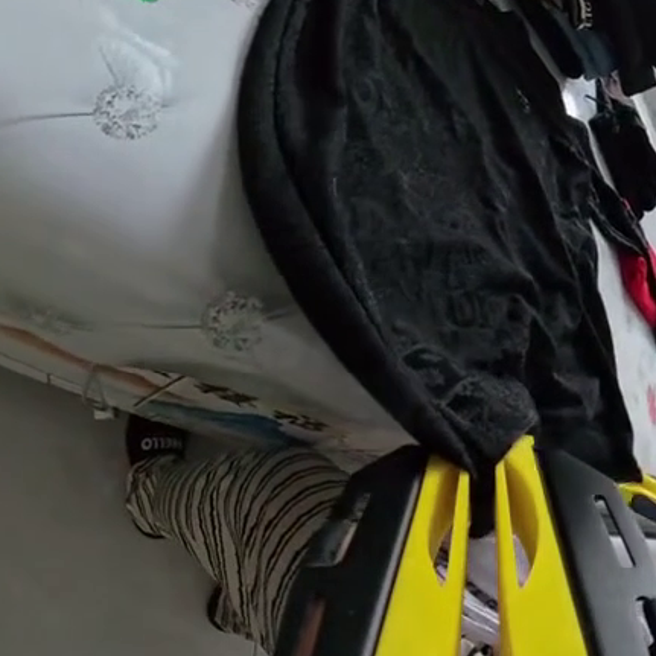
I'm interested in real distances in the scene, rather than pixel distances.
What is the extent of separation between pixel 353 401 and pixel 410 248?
0.103 m

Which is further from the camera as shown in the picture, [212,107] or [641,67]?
[641,67]

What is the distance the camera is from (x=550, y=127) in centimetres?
49.8

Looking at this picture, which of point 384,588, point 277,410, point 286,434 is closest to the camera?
point 384,588

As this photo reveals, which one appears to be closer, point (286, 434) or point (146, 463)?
point (286, 434)

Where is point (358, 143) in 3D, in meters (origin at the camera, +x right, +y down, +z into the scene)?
(0.012, -0.114, 0.265)

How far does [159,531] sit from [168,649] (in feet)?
0.860

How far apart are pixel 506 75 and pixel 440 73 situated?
0.165 metres

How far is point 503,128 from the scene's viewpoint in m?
0.401

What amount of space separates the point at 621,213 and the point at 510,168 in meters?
0.354

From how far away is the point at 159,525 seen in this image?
694mm

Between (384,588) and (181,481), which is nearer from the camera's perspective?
(384,588)

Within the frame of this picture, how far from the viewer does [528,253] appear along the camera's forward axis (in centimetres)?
36.8

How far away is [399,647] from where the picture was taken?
0.056 m

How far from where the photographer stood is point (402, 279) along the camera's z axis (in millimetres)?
263

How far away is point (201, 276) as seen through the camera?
21.4 centimetres

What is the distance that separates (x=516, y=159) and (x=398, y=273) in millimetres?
234

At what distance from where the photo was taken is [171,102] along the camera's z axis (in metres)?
0.210

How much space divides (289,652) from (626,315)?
2.330 feet

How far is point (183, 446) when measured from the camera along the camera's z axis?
82.6 centimetres

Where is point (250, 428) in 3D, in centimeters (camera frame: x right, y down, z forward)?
(-9.1, 10.9, 49.2)

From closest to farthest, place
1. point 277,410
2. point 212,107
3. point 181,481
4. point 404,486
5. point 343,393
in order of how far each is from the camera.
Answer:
1. point 404,486
2. point 212,107
3. point 343,393
4. point 277,410
5. point 181,481

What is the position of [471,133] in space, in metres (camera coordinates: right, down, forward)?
(0.114, -0.181, 0.363)
